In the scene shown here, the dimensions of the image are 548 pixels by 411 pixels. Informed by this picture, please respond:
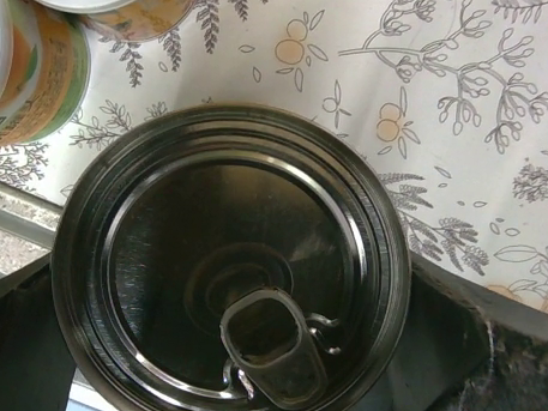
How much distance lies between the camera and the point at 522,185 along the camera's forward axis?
0.231 meters

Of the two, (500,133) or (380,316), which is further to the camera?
(500,133)

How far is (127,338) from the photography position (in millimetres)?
108

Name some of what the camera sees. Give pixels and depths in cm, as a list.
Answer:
- held tin (206, 197): 10.9 cm

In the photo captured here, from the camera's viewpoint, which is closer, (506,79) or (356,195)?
(356,195)

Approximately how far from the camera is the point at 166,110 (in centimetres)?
21.2

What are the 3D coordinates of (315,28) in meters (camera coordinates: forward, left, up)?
(0.211, -0.019, 0.080)

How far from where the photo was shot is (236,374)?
11.3cm

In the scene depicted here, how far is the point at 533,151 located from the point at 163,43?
7.04 inches

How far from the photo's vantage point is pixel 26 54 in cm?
14.1

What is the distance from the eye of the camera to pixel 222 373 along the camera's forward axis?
0.112 metres

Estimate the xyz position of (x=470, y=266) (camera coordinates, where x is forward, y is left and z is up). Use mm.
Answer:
(236, -95, -29)

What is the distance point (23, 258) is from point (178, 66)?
118 mm

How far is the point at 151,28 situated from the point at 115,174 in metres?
0.104

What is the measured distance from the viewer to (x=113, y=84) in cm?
20.8

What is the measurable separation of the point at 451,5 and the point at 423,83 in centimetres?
3.6

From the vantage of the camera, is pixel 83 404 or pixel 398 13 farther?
pixel 398 13

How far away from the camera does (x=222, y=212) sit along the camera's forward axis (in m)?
0.110
